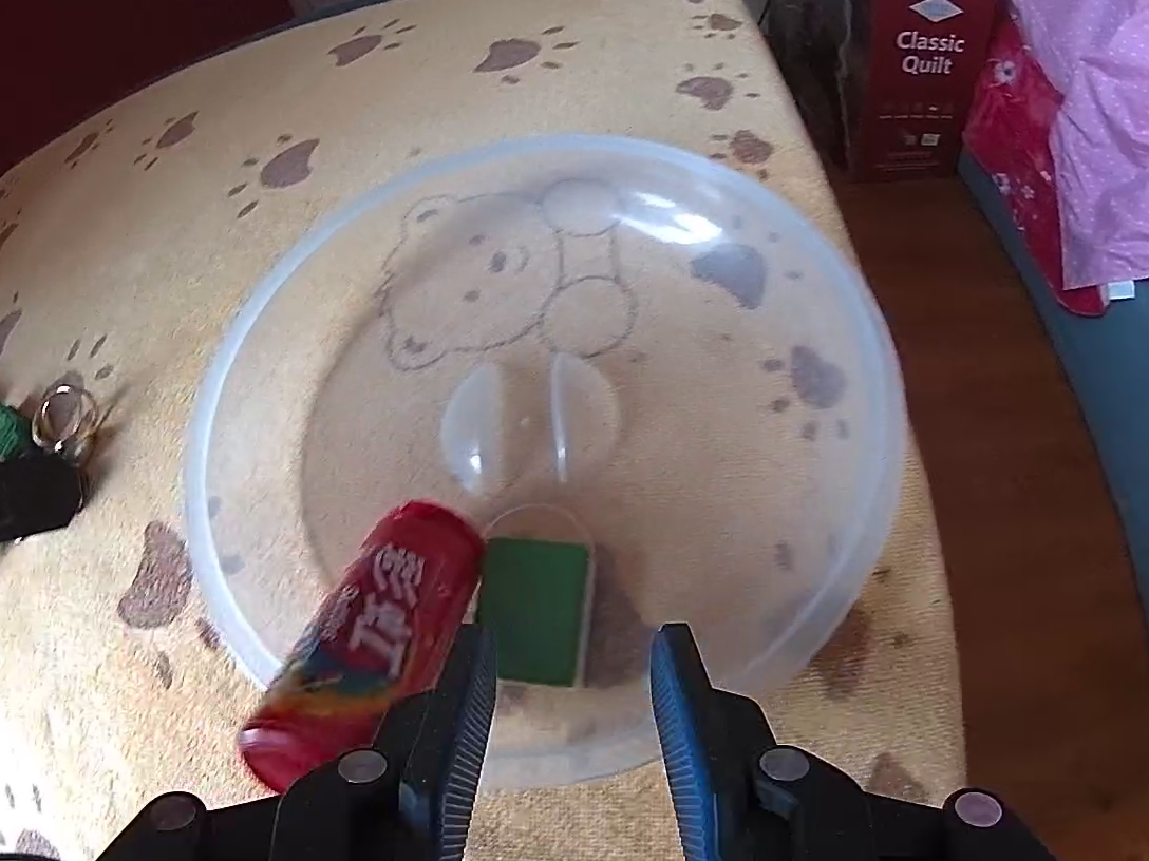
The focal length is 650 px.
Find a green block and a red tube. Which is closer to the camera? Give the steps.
Green block: at (538, 613), depth ~ 16.8 cm
Red tube: at (363, 639), depth ~ 13.4 cm
Depths: 13.4 < 16.8
Closer to the camera: red tube
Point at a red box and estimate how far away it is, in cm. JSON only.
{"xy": [891, 38], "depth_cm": 90.2}
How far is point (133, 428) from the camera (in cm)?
24.6
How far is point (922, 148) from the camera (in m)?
1.121
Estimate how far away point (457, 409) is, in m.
0.223
